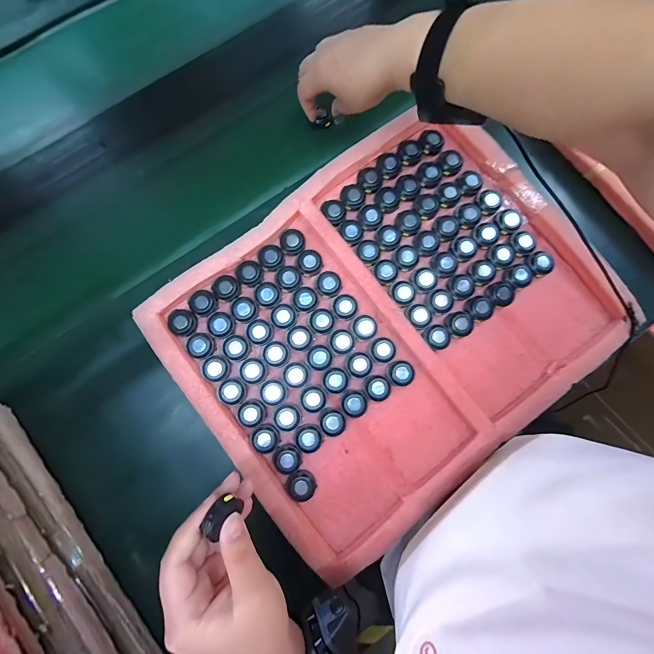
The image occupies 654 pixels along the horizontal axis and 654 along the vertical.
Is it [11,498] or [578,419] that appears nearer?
[11,498]

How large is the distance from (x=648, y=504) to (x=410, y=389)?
8.01 inches

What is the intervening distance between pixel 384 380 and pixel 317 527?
17.0cm

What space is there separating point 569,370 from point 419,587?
274 millimetres

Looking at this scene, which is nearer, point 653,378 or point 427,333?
point 427,333

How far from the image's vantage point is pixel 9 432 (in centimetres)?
34.7

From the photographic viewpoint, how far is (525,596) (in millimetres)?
207

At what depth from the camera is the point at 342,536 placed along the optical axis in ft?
1.120

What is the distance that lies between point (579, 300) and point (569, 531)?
0.278m

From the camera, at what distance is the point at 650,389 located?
567mm

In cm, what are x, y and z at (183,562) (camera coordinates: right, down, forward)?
(-9.1, 15.0, 20.6)

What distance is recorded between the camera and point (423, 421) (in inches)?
14.18

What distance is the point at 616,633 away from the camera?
16.8 cm

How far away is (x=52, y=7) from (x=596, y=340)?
34.48 inches

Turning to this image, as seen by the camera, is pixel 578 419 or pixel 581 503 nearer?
pixel 581 503

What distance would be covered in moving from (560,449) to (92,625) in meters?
0.433

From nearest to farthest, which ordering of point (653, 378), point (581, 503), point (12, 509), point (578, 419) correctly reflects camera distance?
1. point (581, 503)
2. point (12, 509)
3. point (653, 378)
4. point (578, 419)

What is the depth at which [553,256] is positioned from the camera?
0.395 meters

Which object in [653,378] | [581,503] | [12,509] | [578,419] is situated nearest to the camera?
[581,503]

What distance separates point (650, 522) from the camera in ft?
0.594

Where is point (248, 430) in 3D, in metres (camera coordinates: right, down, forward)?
(-0.084, 0.112, 0.350)

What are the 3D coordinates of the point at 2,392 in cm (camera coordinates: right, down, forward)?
(-36.4, 7.3, 36.4)

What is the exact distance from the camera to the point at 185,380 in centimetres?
34.3
